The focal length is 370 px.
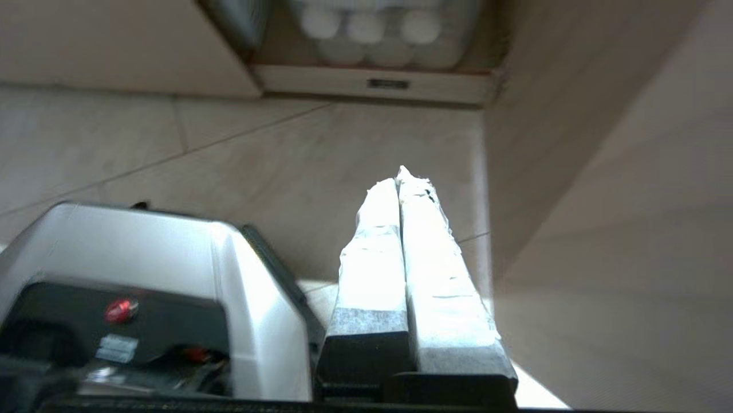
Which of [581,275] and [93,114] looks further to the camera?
[93,114]

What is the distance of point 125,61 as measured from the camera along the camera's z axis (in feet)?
2.009

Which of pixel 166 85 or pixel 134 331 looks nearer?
pixel 134 331

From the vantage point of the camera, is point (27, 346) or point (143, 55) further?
point (143, 55)

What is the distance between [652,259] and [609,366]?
0.105 metres

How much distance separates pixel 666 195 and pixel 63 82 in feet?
3.167

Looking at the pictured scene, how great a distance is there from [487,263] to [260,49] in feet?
1.878

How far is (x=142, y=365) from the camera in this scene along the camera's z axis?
0.457 m

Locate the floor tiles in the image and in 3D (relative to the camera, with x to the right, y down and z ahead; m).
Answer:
(171, 148), at (-0.407, -0.124, 0.754)

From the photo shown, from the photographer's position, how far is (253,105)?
0.760 m

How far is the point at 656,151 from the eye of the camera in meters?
0.210

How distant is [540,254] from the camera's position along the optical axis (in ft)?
1.269

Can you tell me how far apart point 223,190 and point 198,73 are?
0.729 feet

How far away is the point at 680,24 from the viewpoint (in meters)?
0.194

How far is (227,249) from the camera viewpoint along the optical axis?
0.449 m

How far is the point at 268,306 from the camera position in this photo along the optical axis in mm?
444

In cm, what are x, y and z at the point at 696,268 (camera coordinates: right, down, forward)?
(16.9, 3.0, 18.7)

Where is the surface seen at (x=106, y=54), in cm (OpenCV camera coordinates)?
(-42.8, -25.2, 59.2)
